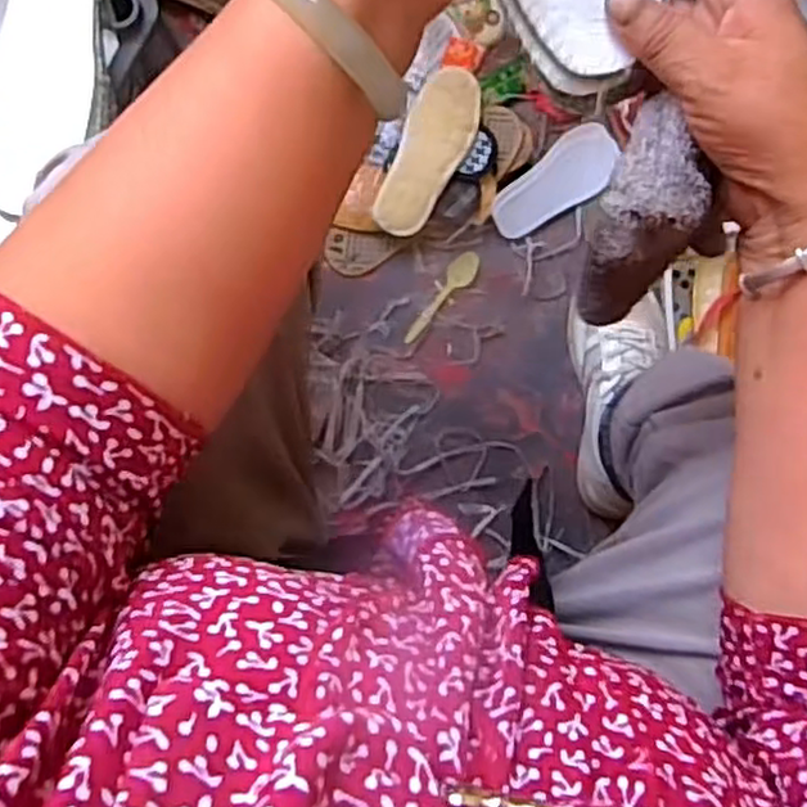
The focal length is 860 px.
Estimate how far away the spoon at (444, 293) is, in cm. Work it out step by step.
Opposite edges: (480, 258), (403, 341)
True size across the view ≈ 10.9 cm
Size in pixels = √((480 − 403)² + (341 − 258)²) = 113 px
Distance from the camera = focal length × true size ÷ size in pixels = 860 × 10.9 ÷ 113 = 83.0 cm
